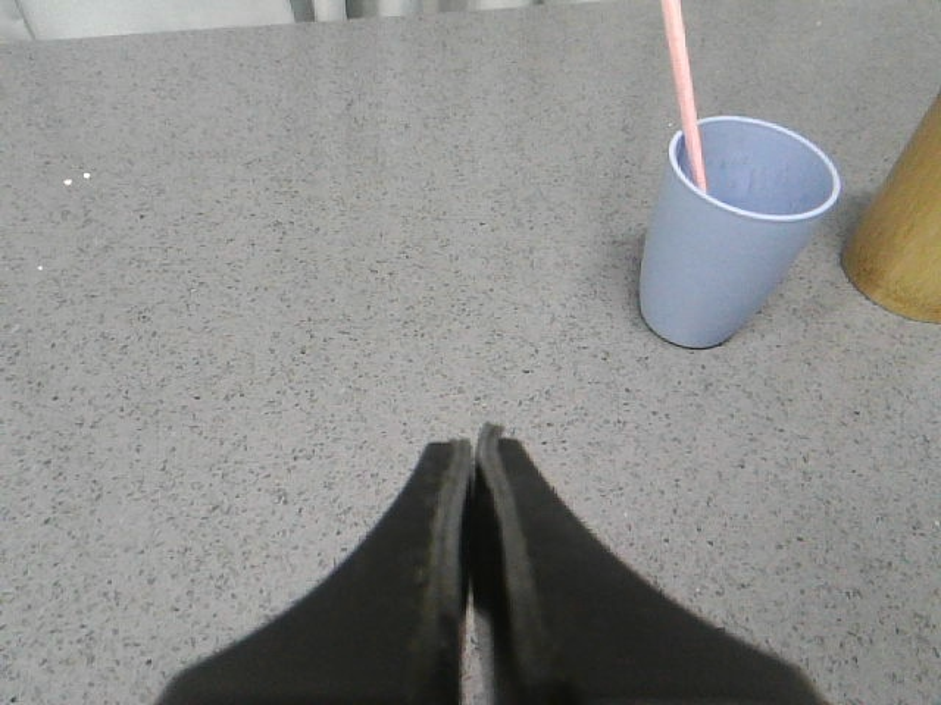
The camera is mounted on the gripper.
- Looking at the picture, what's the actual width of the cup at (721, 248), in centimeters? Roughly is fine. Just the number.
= 7
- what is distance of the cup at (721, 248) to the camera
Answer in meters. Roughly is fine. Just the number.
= 0.33
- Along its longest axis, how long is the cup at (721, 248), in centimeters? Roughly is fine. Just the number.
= 12
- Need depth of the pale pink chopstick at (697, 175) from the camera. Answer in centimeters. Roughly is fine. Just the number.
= 35
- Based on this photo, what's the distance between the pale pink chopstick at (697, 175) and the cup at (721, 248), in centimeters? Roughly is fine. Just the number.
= 5
